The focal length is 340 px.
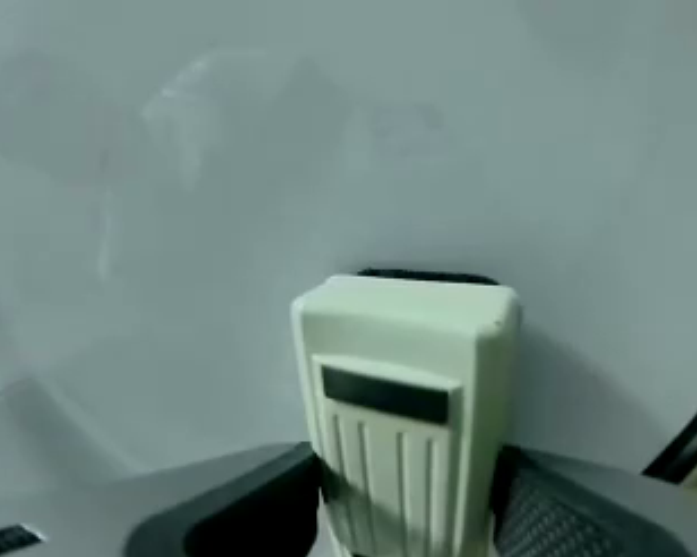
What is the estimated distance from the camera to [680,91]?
0.192 ft

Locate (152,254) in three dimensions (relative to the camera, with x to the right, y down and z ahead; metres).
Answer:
(-0.076, -0.009, 0.128)

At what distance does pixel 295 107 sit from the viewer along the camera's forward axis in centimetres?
9.8

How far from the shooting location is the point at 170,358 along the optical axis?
139 mm

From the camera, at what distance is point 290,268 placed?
111mm

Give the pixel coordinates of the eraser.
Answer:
(401,435)

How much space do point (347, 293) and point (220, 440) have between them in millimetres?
101

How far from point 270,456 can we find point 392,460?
3.7 centimetres

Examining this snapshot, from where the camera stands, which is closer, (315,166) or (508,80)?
(508,80)

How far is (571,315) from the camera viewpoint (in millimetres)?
83

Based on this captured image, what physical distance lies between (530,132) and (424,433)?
0.08 meters

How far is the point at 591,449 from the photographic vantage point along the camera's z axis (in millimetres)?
89

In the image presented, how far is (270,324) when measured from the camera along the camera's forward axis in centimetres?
11.9

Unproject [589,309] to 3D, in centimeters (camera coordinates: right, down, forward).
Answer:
(6.7, 0.9, 8.1)

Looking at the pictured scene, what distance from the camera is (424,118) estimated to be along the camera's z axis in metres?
0.09

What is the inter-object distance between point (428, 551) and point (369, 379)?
0.222 feet

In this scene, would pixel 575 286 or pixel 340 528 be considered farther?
pixel 340 528
